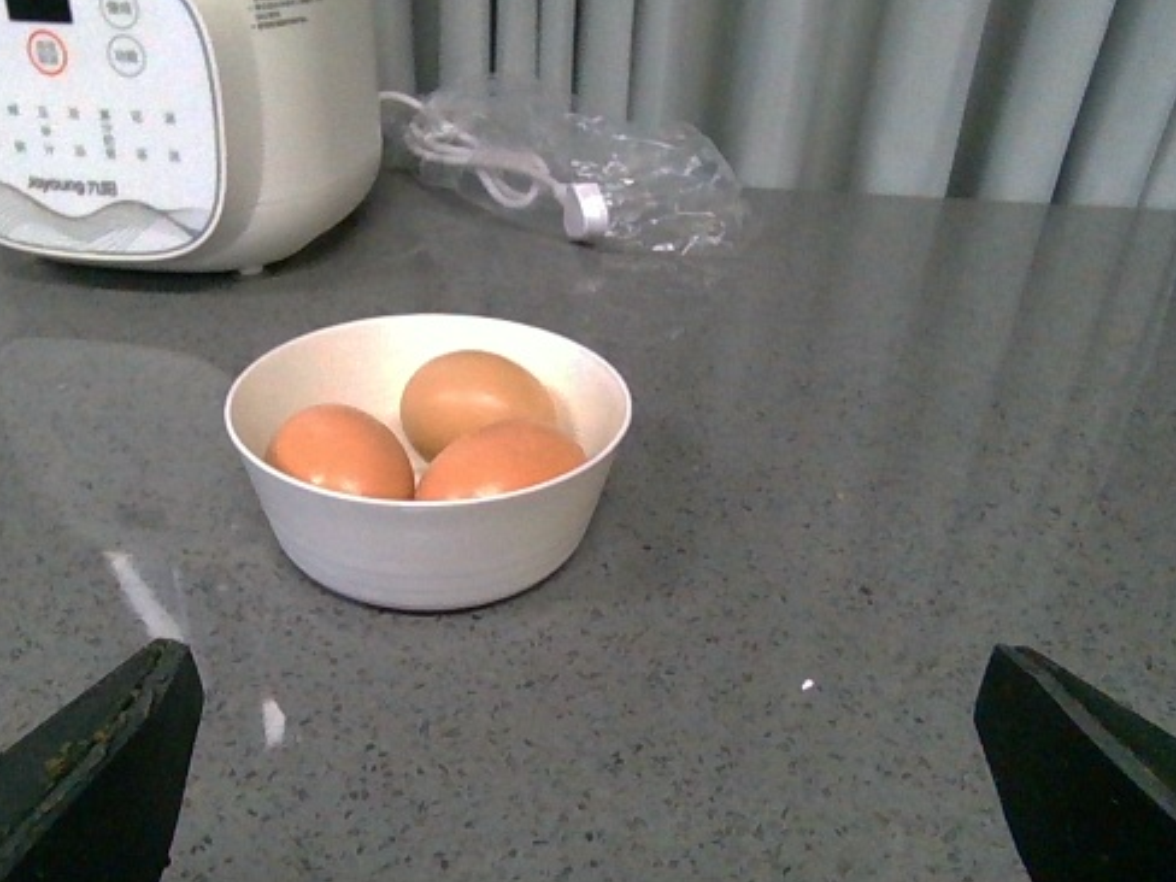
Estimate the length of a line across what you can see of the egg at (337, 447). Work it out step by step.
Real size ≈ 4.2 cm
Edge pixels: (275, 432), (411, 466)
Apparent size = √((411 - 275)² + (466 - 432)²) = 140 px
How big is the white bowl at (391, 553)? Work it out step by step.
Real size ≈ 9.8 cm
Edge pixels: (244, 461), (610, 461)
Apparent size = 610 - 244 = 366 px
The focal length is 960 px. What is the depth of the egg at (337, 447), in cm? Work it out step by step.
Depth = focal length × real size / apparent size = 960 × 4.2 / 140 = 28.8 cm
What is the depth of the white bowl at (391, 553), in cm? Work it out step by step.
Depth = focal length × real size / apparent size = 960 × 9.8 / 366 = 25.7 cm
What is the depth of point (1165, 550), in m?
0.308
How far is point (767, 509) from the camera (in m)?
0.325
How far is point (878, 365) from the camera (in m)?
0.431
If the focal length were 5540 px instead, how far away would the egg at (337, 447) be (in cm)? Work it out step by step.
Depth = focal length × real size / apparent size = 5540 × 4.2 / 140 = 166.2 cm
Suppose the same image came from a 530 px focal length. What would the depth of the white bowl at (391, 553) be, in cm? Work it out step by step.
Depth = focal length × real size / apparent size = 530 × 9.8 / 366 = 14.2 cm
